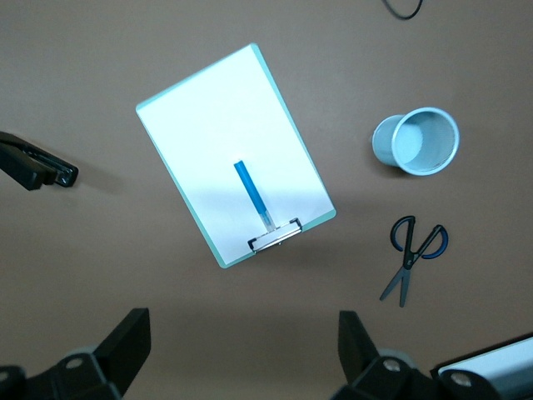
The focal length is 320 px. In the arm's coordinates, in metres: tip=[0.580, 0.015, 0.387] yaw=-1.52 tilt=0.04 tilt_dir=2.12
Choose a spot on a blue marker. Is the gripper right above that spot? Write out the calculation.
Blue marker: pixel (256, 199)
Going straight down, the gripper lands at: (266, 206)
Error right in the image ≈ -0.017 m
Error up in the image ≈ 0.014 m
Image right, in the arm's axes = (cos(yaw), sin(yaw)) = (cos(-1.52), sin(-1.52)) = (0.051, -0.999)
Image up, in the arm's axes = (-sin(yaw), cos(yaw)) = (0.999, 0.051)
Move = error right × image right + error up × image up = -0.017 × (0.051, -0.999) + 0.014 × (0.999, 0.051) = (0.013, 0.018) m
New position = tip + move = (0.580, 0.015) + (0.013, 0.018) = (0.593, 0.033) m
Length of the move = √(0.013² + 0.018²) = 0.022 m
Lined up (within 0.02 m)? 0.022 ≥ 0.02, so no
